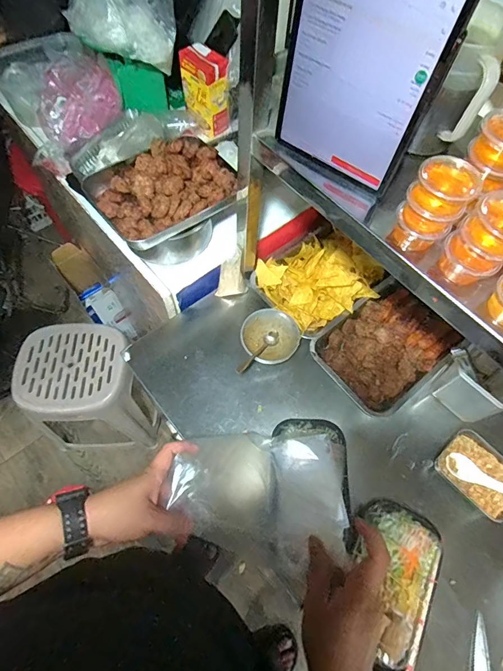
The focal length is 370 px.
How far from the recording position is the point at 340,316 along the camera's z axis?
78.7 centimetres

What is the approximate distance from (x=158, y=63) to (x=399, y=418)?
911mm

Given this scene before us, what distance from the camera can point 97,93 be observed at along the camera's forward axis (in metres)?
0.82

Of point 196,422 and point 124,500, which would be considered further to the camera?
point 196,422

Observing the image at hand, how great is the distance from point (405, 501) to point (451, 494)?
86 millimetres

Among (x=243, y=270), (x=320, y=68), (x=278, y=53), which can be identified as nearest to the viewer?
(x=320, y=68)

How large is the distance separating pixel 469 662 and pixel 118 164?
101.9 cm

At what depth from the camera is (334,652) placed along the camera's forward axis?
1.161ft

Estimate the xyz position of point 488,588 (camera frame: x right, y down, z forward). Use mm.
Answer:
(431, 460, 681)

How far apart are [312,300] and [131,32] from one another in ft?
2.16

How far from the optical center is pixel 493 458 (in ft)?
2.19

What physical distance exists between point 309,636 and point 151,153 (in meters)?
0.79

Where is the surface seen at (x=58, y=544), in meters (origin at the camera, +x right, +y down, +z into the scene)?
(-0.200, 0.217, 0.388)

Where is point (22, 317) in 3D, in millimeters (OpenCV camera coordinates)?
(-1016, -78, 1657)

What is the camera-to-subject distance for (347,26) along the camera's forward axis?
0.36 meters

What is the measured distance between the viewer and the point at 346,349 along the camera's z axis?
765mm

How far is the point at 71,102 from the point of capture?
0.79 metres

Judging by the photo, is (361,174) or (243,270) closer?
(361,174)

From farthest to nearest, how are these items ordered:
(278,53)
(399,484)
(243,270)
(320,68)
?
(243,270) > (399,484) > (278,53) > (320,68)

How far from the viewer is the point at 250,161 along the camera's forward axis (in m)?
0.55

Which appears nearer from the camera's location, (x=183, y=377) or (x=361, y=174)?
(x=361, y=174)

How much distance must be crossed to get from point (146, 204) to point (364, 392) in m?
0.53

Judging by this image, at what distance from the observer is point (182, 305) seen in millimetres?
801
